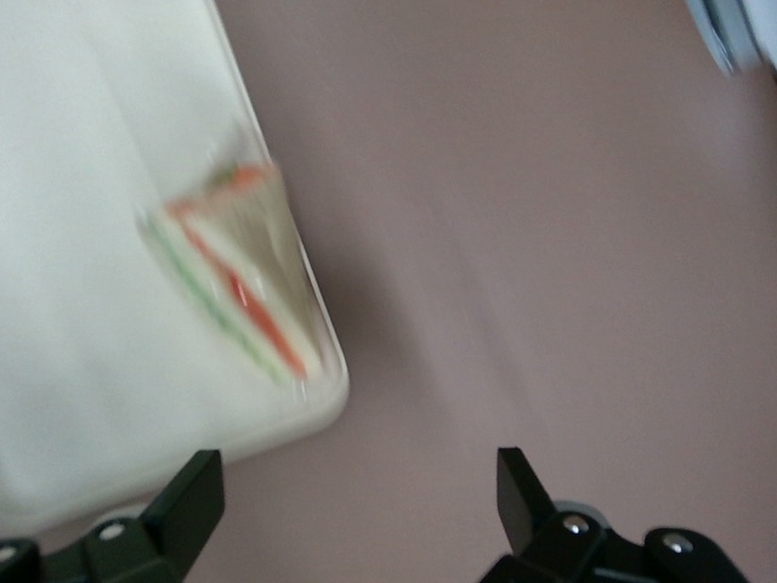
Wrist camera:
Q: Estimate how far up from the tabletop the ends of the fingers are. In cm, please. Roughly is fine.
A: 17 centimeters
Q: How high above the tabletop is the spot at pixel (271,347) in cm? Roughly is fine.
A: 6 centimeters
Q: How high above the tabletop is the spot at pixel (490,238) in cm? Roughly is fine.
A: 0 centimeters
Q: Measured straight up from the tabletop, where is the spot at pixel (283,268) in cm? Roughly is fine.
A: 6 centimeters
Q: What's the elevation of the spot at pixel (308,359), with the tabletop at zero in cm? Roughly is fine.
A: 4 centimeters
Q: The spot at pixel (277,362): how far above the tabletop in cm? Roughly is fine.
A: 5 centimeters
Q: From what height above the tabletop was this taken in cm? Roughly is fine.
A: 32 centimeters
